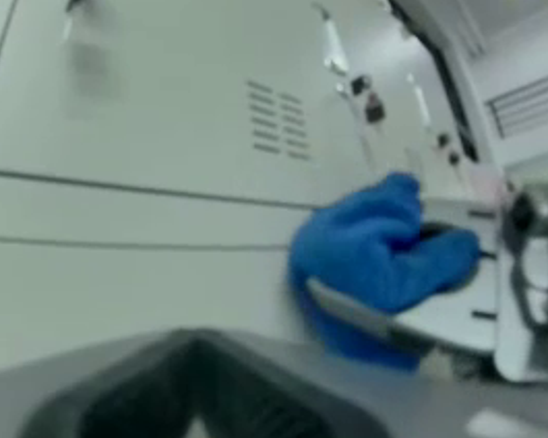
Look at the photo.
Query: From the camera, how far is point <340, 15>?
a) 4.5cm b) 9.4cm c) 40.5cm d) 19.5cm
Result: c)
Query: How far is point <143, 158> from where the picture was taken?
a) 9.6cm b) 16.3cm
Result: b)
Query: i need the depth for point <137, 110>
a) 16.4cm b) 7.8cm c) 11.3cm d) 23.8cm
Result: a)
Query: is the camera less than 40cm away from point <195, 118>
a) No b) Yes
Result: b)
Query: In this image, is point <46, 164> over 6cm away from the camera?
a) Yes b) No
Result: a)
